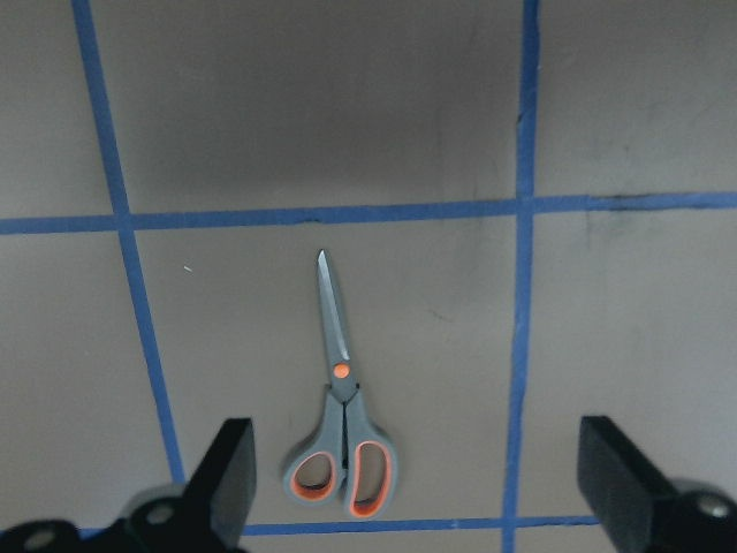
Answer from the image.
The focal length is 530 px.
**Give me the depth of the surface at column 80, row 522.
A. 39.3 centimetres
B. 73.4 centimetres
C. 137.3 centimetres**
A

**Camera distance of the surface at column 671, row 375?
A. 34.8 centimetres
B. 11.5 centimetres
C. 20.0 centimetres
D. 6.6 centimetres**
A

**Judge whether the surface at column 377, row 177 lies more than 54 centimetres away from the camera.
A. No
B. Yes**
A

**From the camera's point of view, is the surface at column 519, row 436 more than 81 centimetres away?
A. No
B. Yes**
A

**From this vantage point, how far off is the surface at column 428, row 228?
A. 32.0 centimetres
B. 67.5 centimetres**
A

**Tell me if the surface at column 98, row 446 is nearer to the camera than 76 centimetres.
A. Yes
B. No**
A

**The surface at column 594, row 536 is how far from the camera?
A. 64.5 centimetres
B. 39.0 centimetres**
B

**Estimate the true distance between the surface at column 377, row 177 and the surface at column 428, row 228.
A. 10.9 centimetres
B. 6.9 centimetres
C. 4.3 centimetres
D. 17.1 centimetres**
C

